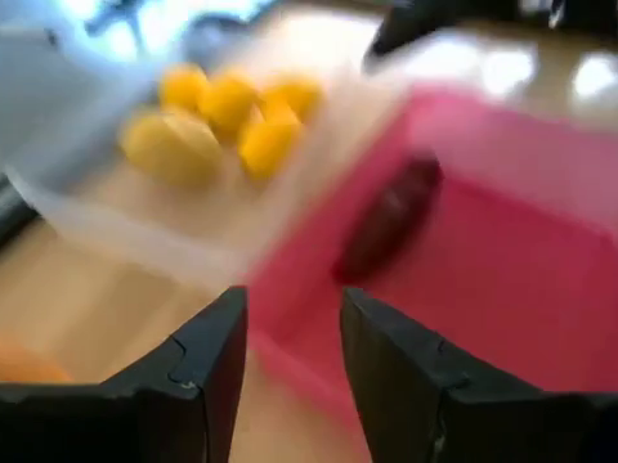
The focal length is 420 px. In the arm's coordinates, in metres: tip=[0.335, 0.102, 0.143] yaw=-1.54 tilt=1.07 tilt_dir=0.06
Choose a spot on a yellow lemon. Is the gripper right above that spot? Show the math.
Yellow lemon: at (186, 82)
Where the gripper would land: (291, 459)
Gap right in the picture ≈ -0.081 m
Gap up in the picture ≈ 0.312 m
Picture right, in the arm's axes = (cos(yaw), sin(yaw)) = (cos(-1.54), sin(-1.54)) = (0.031, -1.000)
Picture up, in the arm's axes = (-sin(yaw), cos(yaw)) = (1.000, 0.031)
Move = gap right * picture right + gap up * picture up = -0.081 * (0.031, -1.000) + 0.312 * (1.000, 0.031) = (0.309, 0.091) m
Target = tip + move = (0.335, 0.102) + (0.309, 0.091) = (0.644, 0.193) m
Length of the move = sqrt(0.309^2 + 0.091^2) = 0.322 m
Lined up (within 0.02 m)? 0.322 >= 0.02, so no
